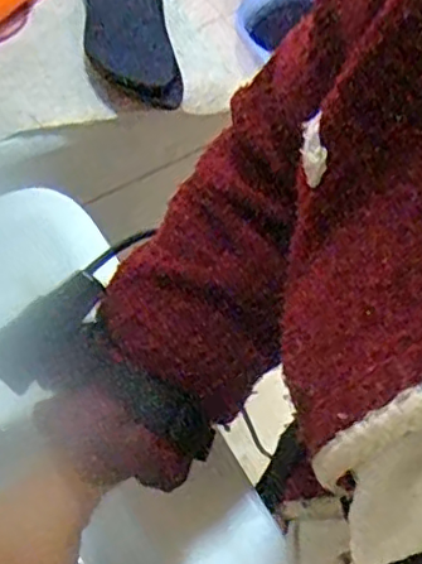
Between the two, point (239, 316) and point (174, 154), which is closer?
point (239, 316)

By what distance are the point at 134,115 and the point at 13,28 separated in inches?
6.07

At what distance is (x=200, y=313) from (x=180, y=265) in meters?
0.026

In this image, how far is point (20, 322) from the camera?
0.367 meters

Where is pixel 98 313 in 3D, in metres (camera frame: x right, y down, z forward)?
(-0.057, 0.016, 0.368)

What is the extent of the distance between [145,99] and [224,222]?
305 mm

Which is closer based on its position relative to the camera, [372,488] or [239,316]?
[372,488]

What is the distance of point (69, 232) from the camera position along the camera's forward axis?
0.573m

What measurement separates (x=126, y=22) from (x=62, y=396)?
1.433 feet

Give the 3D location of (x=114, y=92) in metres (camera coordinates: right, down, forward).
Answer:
(-0.083, -0.156, 0.637)

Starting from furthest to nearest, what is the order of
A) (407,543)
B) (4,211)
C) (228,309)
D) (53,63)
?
(53,63) > (4,211) > (228,309) > (407,543)

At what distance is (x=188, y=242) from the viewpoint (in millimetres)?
374

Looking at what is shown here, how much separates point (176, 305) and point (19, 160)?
286 millimetres

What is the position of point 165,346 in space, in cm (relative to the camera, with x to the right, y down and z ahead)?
(-2.3, 3.3, 36.6)

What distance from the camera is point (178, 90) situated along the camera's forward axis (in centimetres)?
64.9

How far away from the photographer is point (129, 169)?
26.44 inches

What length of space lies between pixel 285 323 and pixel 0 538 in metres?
0.183

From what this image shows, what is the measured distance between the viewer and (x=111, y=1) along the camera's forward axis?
0.710m

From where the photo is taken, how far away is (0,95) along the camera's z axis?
61.6 centimetres

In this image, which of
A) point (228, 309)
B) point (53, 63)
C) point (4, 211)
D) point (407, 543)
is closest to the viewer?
point (407, 543)

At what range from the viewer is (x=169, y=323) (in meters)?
0.367

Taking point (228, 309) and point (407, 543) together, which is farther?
point (228, 309)

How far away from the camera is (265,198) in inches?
14.12
